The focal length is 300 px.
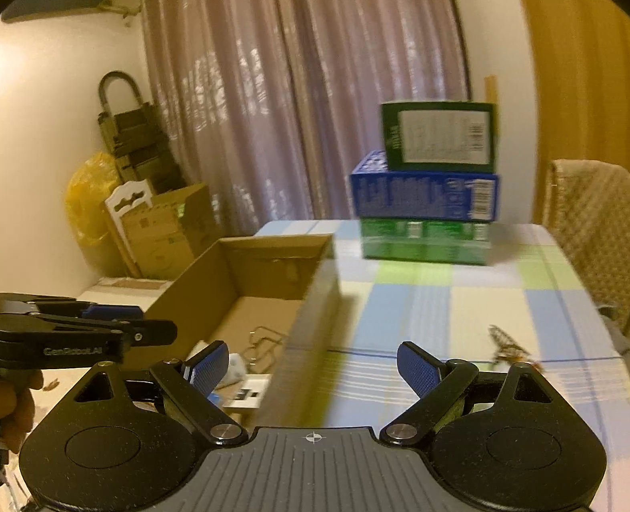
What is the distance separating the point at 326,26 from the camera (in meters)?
1.188

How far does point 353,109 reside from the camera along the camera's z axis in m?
1.417

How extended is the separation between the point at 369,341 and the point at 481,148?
373 millimetres

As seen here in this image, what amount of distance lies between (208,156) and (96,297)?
1096mm

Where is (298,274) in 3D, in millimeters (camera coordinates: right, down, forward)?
(-29, 32, 512)

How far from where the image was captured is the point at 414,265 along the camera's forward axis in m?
0.582

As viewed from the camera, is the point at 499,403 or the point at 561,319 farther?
the point at 561,319

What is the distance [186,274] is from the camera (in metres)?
0.436

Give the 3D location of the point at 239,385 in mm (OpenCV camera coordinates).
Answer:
(-107, 181, 383)

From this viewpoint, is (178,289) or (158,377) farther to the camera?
(178,289)

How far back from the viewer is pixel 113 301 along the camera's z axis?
1207 mm

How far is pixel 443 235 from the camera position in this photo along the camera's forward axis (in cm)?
53.4

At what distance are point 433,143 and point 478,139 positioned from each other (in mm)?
82

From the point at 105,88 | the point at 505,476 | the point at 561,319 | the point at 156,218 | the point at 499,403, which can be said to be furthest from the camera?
the point at 105,88

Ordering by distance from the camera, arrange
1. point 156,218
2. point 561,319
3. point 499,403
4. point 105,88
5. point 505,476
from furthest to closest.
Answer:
point 105,88, point 156,218, point 561,319, point 499,403, point 505,476

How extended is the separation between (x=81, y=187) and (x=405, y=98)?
66.19 inches

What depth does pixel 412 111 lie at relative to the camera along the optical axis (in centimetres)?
44.5

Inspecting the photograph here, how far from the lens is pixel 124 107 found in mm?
1511

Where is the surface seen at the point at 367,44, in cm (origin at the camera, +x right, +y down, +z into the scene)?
(25.5, -105.2, 119.6)

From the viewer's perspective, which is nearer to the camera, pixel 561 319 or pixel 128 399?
pixel 128 399

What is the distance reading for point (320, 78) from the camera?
132.8 cm

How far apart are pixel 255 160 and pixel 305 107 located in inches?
18.97

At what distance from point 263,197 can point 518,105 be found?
1.507 meters
